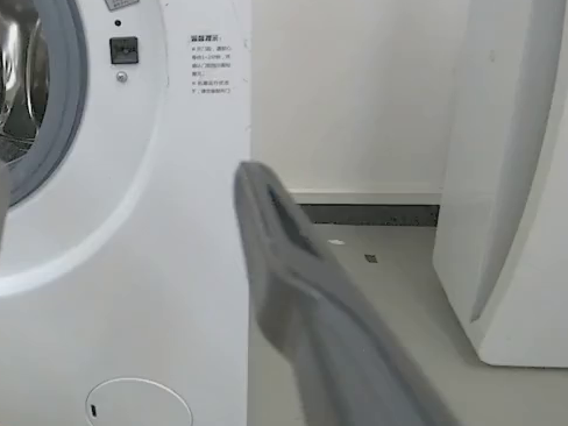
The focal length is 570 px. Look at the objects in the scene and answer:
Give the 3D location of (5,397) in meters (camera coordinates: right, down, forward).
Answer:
(-0.299, 0.207, 0.598)

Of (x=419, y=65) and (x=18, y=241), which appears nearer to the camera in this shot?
(x=18, y=241)

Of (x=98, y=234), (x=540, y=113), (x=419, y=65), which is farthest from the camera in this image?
(x=419, y=65)

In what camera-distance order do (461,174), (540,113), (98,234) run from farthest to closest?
1. (461,174)
2. (540,113)
3. (98,234)

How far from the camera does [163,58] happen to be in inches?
16.84

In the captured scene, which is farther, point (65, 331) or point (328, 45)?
point (328, 45)

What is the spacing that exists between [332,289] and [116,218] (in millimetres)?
439

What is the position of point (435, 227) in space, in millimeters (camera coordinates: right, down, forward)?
(256, 20, 1137)

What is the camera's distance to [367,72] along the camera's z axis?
0.974 metres

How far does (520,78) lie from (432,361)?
385 mm

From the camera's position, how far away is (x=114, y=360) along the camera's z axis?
1.888ft

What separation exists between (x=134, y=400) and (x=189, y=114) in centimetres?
33.1

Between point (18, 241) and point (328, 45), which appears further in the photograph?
point (328, 45)

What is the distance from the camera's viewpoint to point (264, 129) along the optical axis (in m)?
1.005

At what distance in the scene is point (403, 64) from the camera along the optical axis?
0.971m

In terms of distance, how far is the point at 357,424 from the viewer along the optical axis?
72 mm

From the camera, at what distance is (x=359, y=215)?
1111 millimetres

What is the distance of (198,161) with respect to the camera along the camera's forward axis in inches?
18.27

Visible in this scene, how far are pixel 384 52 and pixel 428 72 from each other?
7.7 cm

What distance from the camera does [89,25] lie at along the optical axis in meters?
0.416

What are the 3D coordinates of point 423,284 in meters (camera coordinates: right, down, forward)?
(0.204, 0.106, 0.999)

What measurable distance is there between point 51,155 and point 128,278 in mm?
135

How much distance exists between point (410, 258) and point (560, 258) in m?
0.327
